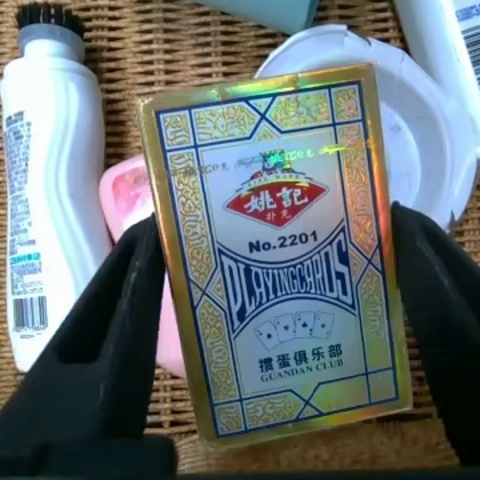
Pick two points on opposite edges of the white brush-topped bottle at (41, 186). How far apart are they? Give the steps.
Actual size: about 3.4 cm
Edges: (8, 187), (98, 185)
Size in the image = sqrt((98 - 8)^2 + (187 - 185)^2) = 90 px
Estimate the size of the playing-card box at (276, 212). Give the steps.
Actual size: about 9.2 cm
Edges: (254, 80), (312, 428)
Size in the image = sqrt((312 - 254)^2 + (428 - 80)^2) = 353 px
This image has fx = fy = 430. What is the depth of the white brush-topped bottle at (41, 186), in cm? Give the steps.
Depth = focal length * actual size / size in the image = 430 * 3.4 / 90 = 16.2 cm
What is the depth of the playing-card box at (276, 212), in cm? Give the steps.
Depth = focal length * actual size / size in the image = 430 * 9.2 / 353 = 11.2 cm
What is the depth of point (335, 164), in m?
0.11
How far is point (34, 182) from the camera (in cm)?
16.1
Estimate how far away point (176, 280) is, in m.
0.11
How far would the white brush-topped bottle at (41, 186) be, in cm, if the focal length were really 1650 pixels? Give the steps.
Depth = focal length * actual size / size in the image = 1650 * 3.4 / 90 = 62.3 cm
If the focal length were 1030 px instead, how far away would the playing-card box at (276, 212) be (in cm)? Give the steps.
Depth = focal length * actual size / size in the image = 1030 * 9.2 / 353 = 26.8 cm
